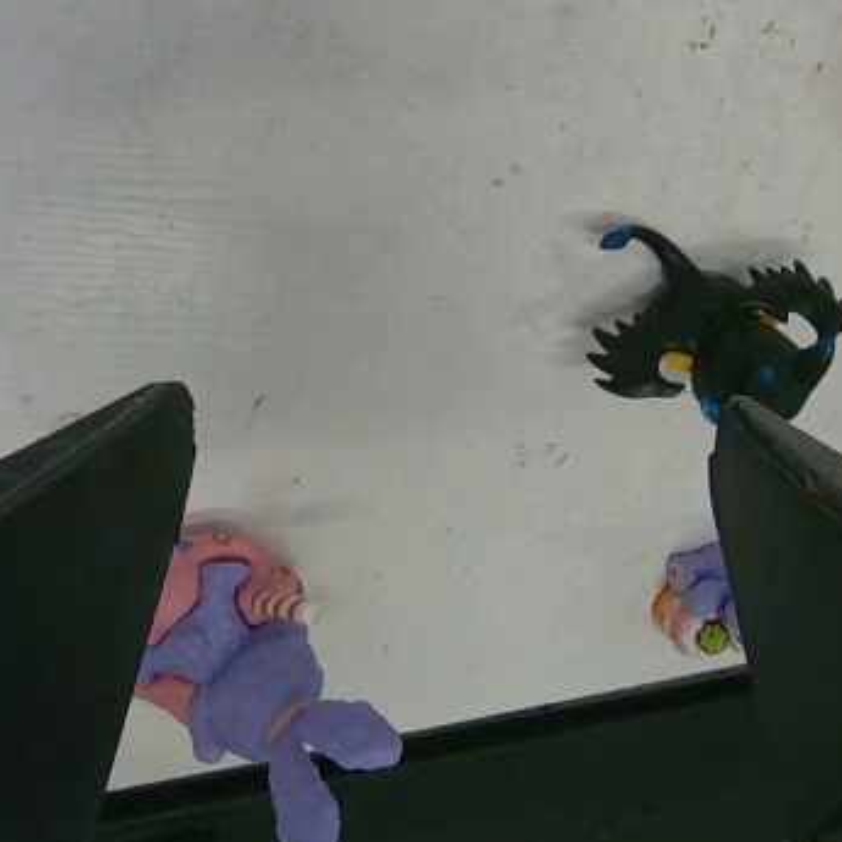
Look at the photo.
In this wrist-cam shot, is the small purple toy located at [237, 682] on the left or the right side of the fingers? For the small purple toy located at [237, 682], it's left.
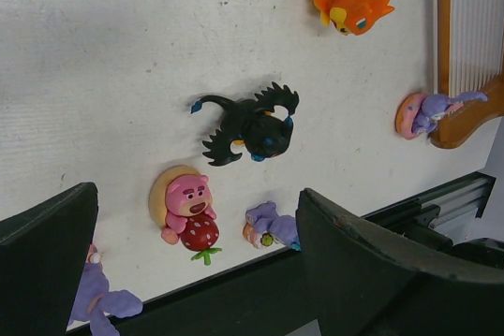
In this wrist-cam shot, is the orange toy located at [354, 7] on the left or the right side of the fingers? For the orange toy located at [354, 7], it's right.
